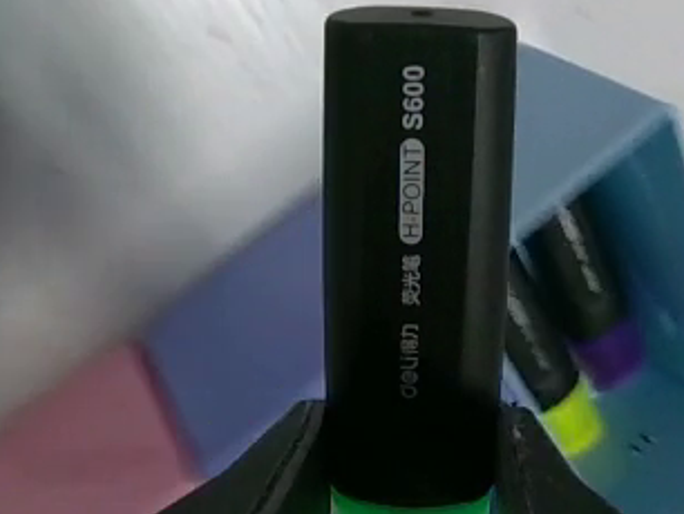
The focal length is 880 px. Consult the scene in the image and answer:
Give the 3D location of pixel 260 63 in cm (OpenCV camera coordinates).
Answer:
(-2.1, -5.2, 24.8)

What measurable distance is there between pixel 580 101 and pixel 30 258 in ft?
0.499

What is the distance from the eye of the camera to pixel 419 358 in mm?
123

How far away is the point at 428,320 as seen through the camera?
0.121 meters

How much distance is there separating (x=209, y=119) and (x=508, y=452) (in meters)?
0.160

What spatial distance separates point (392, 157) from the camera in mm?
111

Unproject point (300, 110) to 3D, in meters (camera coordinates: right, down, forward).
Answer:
(-0.011, -0.041, 0.258)

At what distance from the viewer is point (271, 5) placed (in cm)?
24.2

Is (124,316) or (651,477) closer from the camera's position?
(124,316)

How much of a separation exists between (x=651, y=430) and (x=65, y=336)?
219 mm

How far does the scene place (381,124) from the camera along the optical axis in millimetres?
110

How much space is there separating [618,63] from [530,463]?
0.220 m

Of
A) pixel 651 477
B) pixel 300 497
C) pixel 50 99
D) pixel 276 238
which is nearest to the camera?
pixel 300 497

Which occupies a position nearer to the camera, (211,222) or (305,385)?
(305,385)

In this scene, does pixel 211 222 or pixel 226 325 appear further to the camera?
pixel 211 222

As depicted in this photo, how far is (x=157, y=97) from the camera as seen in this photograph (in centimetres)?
24.1

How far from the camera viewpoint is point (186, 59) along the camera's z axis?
0.787 feet

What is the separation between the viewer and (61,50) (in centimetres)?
22.7

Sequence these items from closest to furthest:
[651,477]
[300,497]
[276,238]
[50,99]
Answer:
[300,497]
[50,99]
[276,238]
[651,477]

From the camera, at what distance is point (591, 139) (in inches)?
8.47

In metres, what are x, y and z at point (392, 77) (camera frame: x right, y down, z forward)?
(0.006, -0.021, 0.107)

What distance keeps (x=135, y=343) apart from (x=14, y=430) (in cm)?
4.2

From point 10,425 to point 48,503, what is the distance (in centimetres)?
3.1
